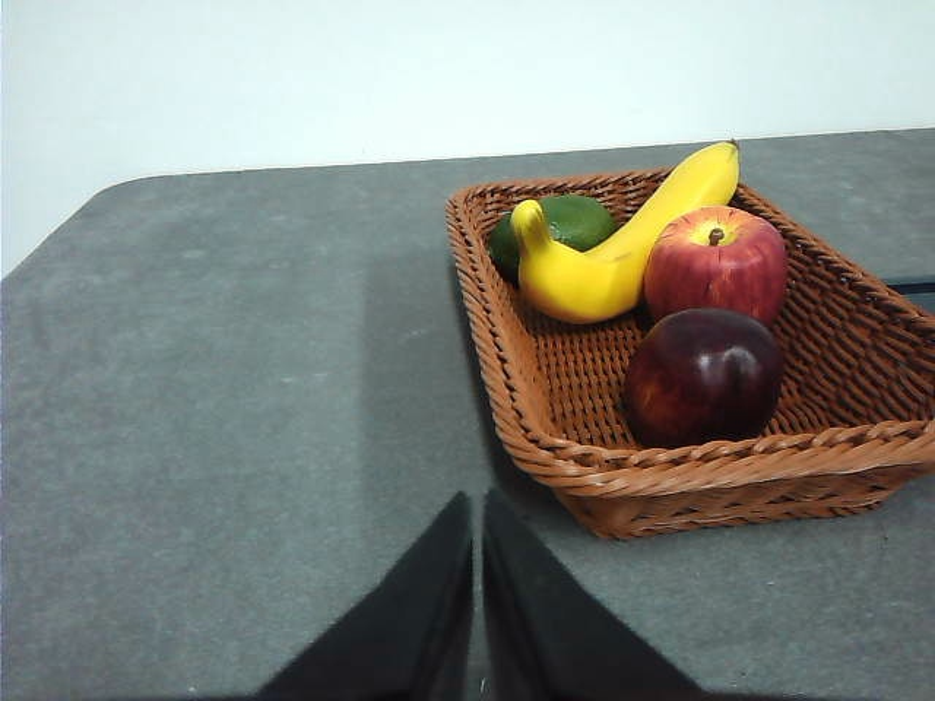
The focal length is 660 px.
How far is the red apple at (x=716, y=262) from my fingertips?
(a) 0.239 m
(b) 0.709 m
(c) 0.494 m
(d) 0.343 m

a

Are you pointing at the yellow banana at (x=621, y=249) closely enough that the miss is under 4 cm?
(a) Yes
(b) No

b

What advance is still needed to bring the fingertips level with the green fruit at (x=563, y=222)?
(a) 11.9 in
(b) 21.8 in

a

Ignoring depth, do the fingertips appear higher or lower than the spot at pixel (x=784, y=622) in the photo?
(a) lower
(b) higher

b

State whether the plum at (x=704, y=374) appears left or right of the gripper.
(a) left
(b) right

b

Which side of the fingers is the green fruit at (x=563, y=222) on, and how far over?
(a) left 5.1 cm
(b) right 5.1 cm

b

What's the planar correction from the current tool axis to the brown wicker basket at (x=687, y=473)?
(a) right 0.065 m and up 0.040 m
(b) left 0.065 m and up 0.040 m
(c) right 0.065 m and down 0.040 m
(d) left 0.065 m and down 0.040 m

c

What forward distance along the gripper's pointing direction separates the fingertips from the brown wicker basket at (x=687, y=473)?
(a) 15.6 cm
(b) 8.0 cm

b

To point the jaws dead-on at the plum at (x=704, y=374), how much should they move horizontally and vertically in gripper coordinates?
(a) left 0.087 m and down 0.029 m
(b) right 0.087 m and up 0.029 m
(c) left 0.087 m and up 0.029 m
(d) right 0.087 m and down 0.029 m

d

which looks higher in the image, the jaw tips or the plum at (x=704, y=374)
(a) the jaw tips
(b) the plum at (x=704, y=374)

b

